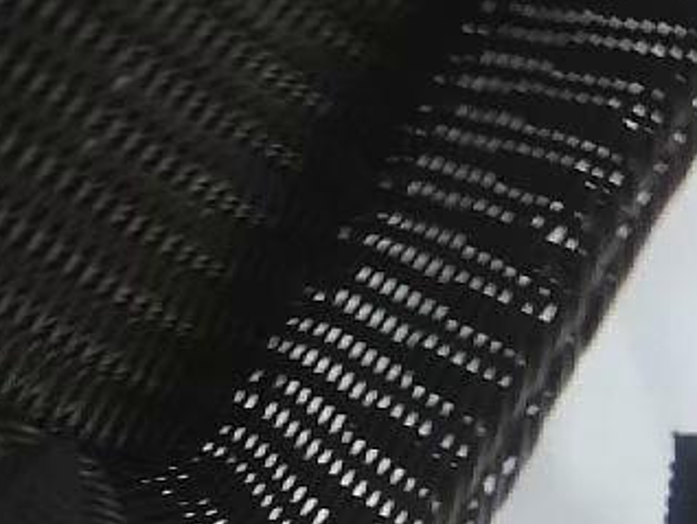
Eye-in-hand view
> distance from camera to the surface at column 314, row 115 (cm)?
Around 35.1 cm.
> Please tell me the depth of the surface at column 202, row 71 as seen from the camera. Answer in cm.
Around 33.5 cm.
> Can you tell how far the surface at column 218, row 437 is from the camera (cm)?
Around 36.0 cm.
